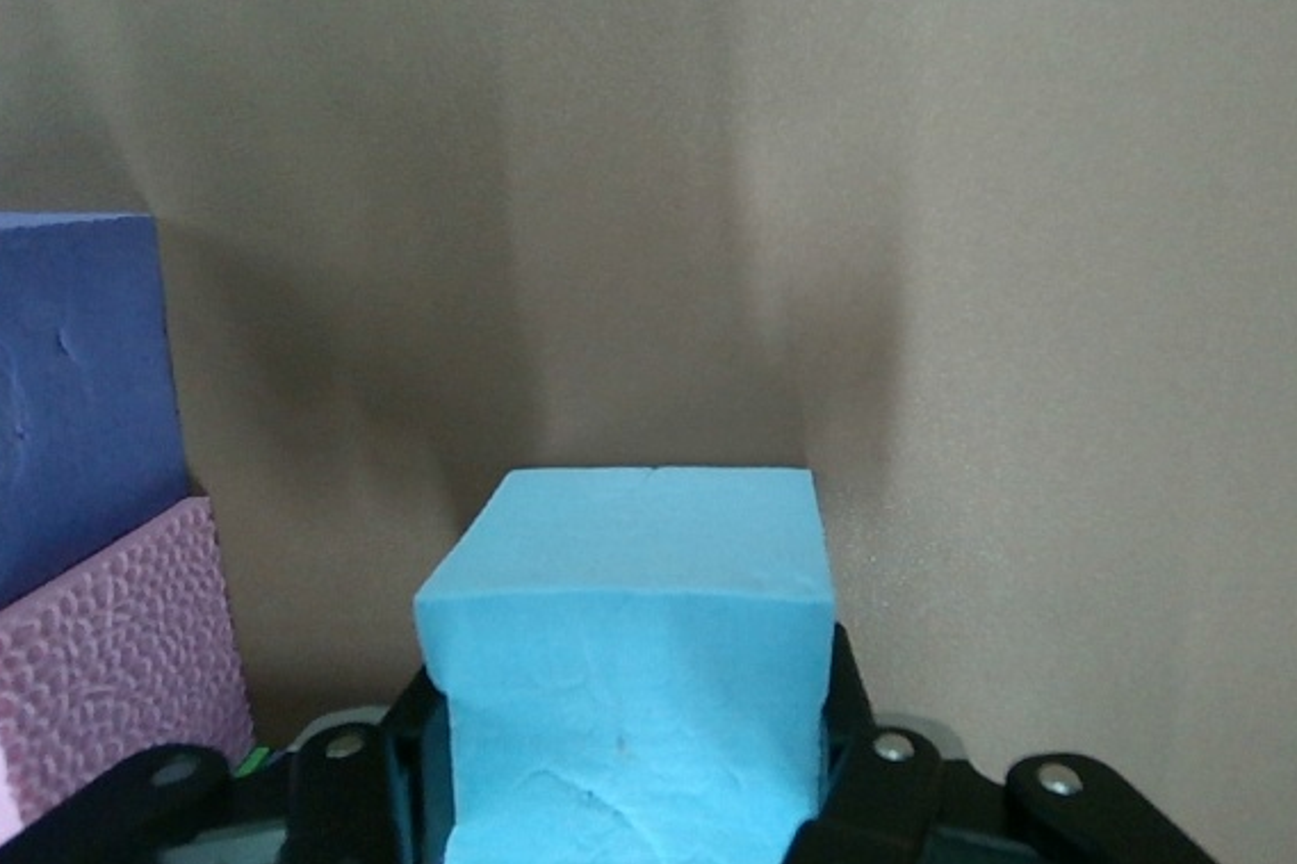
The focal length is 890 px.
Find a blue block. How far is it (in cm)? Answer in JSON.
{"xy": [74, 450], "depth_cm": 15.2}
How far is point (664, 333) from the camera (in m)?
0.175
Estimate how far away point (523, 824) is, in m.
0.132
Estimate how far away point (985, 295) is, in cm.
17.1
